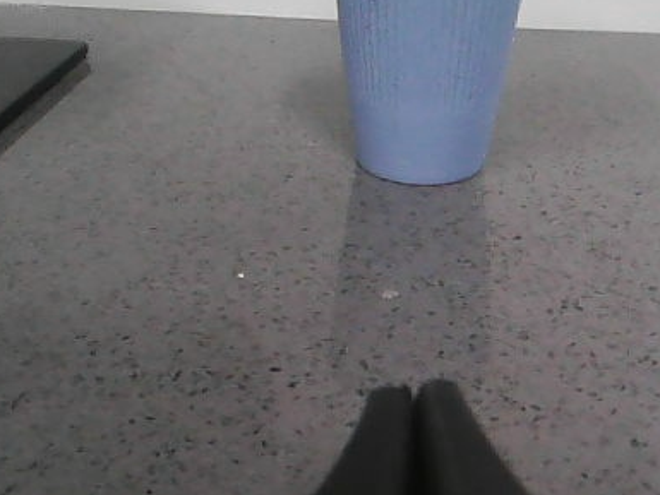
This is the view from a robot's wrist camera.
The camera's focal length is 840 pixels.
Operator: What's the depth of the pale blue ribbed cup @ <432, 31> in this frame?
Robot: Looks like 0.294 meters.
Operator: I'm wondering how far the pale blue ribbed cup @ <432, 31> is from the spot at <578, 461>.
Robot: That's roughly 0.159 meters.
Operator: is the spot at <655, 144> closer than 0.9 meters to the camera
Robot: yes
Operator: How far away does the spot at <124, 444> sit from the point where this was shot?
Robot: I'd estimate 0.214 meters.
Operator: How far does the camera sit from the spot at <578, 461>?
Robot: That's 0.205 meters.
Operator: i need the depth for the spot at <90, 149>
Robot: Looks like 0.370 meters.
